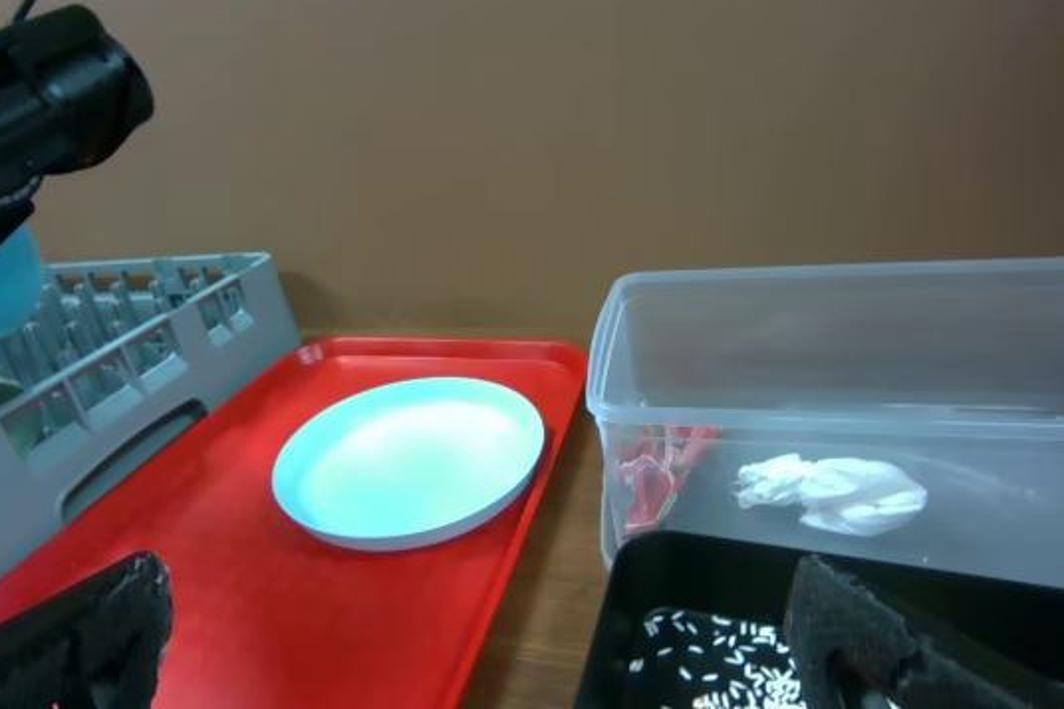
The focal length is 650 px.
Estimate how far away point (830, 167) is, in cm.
49.6
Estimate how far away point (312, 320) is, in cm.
70.7
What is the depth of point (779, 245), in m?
0.532
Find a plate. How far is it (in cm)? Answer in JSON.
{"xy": [407, 463], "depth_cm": 45.3}
